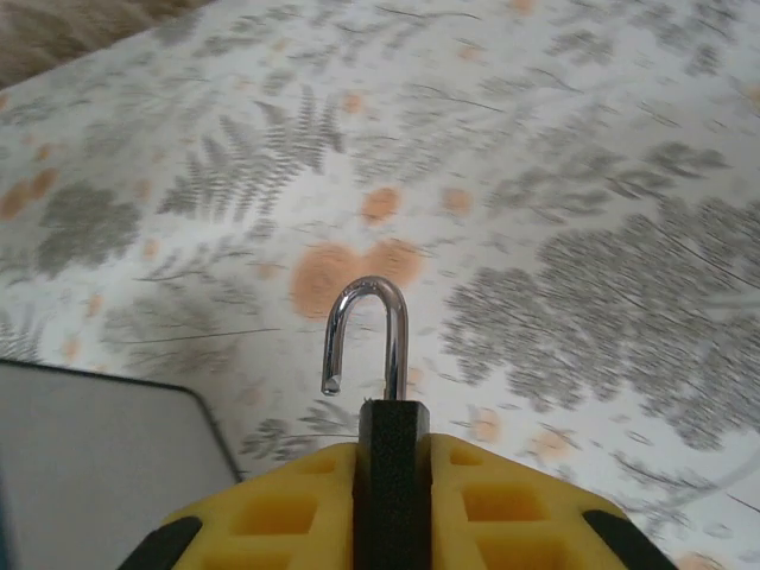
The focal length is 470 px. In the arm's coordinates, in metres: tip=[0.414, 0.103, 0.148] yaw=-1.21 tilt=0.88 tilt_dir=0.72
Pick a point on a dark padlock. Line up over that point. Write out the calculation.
Dark padlock: at (392, 477)
Where the gripper would land: (504, 460)
Offset right in the picture ≈ 0.008 m (measured in the arm's xy plane; from this camera angle, the point appears left of the landing spot)
Offset up in the picture ≈ -0.003 m
Picture right, in the arm's axes = (cos(yaw), sin(yaw)) = (cos(-1.21), sin(-1.21)) = (0.353, -0.936)
Picture up, in the arm's axes = (-sin(yaw), cos(yaw)) = (0.936, 0.353)
Move = offset right × picture right + offset up × picture up = 0.008 × (0.353, -0.936) + (-0.003) × (0.936, 0.353) = (0.000, -0.009) m
Target = tip + move = (0.414, 0.103) + (0.000, -0.009) = (0.414, 0.094) m
Length of the move = √(0.000² + (-0.009)²) = 0.009 m
Lined up before moving (within 0.02 m)? 0.009 < 0.02, so yes
